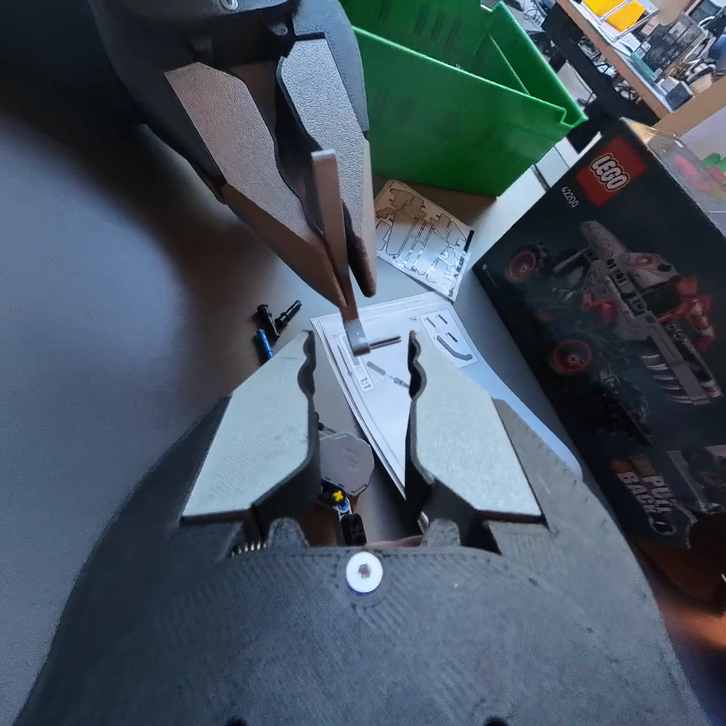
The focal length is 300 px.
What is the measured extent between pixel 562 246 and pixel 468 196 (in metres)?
0.17

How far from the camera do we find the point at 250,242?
8.89 inches

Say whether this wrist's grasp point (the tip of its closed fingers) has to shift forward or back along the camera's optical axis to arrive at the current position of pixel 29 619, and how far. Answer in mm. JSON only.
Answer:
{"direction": "back", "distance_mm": 35}

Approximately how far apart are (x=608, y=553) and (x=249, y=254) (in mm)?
238

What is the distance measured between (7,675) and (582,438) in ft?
1.14

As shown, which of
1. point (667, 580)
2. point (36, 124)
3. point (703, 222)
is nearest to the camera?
point (703, 222)

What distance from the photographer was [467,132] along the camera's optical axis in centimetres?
28.2

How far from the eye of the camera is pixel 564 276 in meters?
0.23

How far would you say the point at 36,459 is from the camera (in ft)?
0.45

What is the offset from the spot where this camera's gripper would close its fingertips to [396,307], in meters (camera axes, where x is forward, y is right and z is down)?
(0.098, 0.028, -0.032)

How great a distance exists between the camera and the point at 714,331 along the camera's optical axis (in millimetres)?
175

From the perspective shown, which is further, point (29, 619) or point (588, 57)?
point (588, 57)

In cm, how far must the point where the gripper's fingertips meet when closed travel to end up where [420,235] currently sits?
19.2

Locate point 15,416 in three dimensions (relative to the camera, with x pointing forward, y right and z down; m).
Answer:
(0.141, -0.161, 0.025)

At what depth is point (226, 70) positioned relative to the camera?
0.411 feet

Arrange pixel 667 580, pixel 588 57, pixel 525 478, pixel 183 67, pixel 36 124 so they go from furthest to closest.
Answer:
pixel 588 57 → pixel 667 580 → pixel 36 124 → pixel 183 67 → pixel 525 478

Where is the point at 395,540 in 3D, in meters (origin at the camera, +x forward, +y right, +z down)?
(0.178, 0.019, 0.104)

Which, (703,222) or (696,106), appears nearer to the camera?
(703,222)

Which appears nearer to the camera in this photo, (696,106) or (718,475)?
(718,475)

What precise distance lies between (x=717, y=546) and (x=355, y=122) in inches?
13.53

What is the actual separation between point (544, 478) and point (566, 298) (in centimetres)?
21.8

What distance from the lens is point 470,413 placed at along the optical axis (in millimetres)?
88

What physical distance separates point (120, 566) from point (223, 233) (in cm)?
21.9

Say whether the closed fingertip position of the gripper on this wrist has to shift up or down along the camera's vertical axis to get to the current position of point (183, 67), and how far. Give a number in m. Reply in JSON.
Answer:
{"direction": "up", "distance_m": 0.091}

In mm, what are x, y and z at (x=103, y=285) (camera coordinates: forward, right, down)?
(177, -151, -45)

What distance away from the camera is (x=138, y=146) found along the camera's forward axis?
0.730 feet

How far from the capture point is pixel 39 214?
180 millimetres
